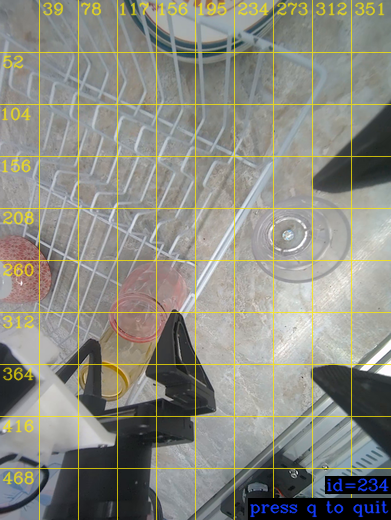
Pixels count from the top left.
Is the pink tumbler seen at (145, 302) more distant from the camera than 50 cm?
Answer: Nope
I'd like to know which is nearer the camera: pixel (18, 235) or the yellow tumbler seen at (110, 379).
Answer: yellow tumbler seen at (110, 379)
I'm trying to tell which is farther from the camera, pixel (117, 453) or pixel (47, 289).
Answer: pixel (47, 289)
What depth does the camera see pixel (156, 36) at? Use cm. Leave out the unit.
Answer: 26.4
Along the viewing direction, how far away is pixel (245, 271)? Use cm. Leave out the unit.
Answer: 32.9
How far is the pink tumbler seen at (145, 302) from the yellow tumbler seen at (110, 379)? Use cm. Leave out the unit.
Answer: 12.2
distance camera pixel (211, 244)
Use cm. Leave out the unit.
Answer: 33.2
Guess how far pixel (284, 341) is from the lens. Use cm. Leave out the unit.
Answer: 33.5
